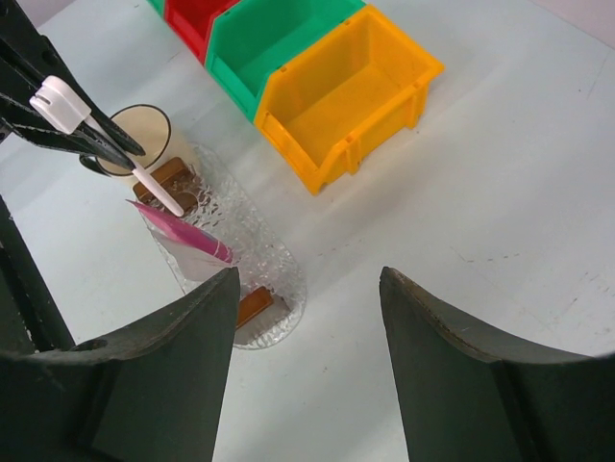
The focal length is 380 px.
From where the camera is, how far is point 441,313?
96mm

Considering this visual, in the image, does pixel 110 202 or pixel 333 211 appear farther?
pixel 110 202

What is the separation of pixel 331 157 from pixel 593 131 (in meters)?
0.291

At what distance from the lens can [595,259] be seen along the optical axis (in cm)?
36.4

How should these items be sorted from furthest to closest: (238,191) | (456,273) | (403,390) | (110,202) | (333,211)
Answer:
(110,202)
(238,191)
(333,211)
(456,273)
(403,390)

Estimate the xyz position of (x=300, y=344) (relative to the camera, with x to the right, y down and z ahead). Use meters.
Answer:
(-0.012, 0.114, 0.388)

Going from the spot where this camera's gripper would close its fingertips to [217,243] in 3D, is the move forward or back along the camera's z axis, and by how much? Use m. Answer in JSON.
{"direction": "forward", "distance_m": 0.202}

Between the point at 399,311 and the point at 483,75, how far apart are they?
17.03 inches

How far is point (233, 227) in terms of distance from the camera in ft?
1.446

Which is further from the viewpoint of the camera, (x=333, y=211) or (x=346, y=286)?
(x=333, y=211)

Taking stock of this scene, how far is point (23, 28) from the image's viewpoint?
0.739 feet

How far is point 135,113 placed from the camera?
413mm

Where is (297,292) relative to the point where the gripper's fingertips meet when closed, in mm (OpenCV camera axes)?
(-14, 46, 255)

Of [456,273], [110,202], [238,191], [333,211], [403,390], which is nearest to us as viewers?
[403,390]

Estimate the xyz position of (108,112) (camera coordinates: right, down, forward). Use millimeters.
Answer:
(-293, -174, 535)

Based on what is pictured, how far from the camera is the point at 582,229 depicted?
0.374m

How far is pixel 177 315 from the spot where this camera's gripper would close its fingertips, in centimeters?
6.3

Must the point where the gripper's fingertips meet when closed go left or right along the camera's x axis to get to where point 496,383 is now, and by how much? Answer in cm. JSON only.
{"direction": "right", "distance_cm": 2.9}

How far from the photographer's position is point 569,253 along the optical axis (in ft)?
1.212

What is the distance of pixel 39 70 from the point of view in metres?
0.233

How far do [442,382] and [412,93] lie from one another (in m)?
0.343

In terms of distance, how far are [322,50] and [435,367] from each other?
0.395 meters

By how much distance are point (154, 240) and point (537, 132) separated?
461mm

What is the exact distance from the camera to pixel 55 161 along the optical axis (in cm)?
52.3

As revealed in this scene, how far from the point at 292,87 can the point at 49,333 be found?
1.346 feet

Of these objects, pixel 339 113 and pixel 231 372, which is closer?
pixel 231 372

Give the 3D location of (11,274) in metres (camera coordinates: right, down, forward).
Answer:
(-0.388, 0.053, 0.479)
